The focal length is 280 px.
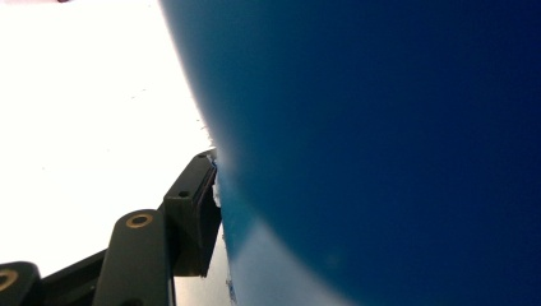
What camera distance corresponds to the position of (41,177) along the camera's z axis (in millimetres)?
171

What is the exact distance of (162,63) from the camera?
0.249m

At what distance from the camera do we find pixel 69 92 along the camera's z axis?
21.8 centimetres

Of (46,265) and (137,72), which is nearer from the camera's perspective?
(46,265)

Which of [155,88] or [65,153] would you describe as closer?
[65,153]

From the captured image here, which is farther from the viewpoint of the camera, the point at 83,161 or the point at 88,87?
the point at 88,87

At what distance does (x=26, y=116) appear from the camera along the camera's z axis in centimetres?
20.0

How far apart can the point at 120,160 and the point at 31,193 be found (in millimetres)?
51

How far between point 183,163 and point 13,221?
96 millimetres

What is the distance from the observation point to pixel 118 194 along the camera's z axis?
0.169 metres

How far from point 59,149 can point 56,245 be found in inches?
2.72

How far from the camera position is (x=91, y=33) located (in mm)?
269

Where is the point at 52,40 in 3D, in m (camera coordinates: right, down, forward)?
(-0.203, -0.105, 0.257)

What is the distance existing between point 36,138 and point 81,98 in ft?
0.142

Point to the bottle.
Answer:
[383,128]

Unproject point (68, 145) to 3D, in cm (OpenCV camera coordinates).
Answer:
(-13.7, -0.5, 18.7)

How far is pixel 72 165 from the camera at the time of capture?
179mm

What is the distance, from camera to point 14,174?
0.172 meters
